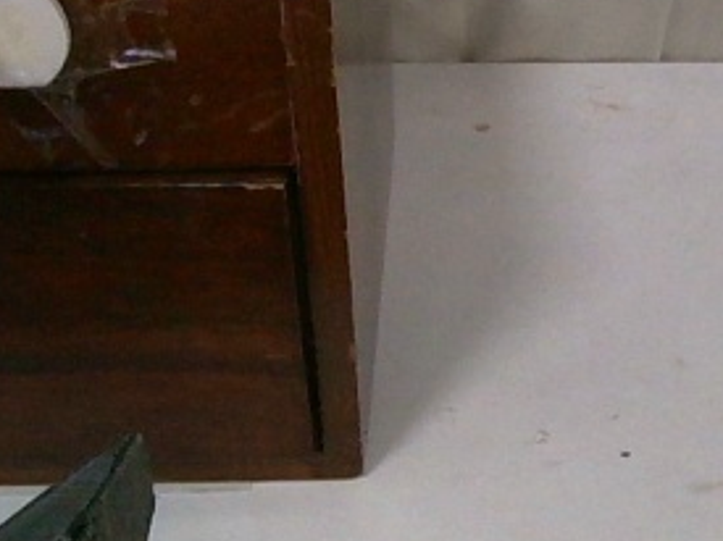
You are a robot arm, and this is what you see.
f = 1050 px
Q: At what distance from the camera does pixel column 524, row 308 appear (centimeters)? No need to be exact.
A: 44
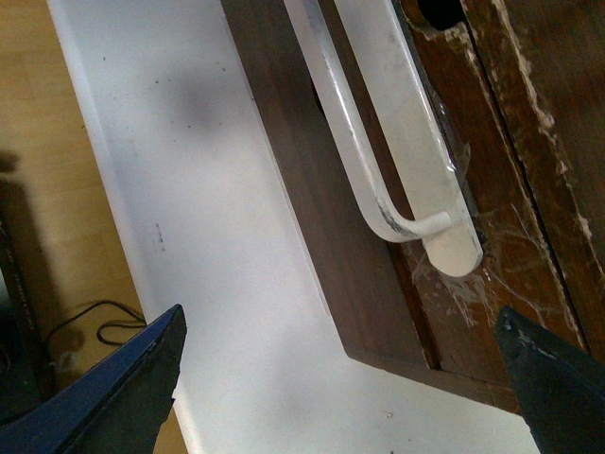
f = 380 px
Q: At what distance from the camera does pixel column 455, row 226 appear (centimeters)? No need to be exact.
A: 15
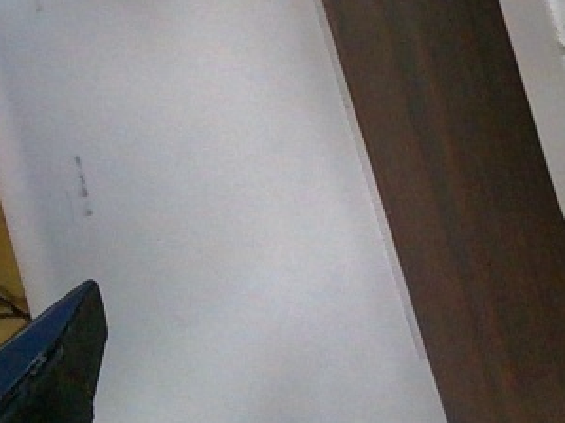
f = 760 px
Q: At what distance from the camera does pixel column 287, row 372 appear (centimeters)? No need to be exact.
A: 28
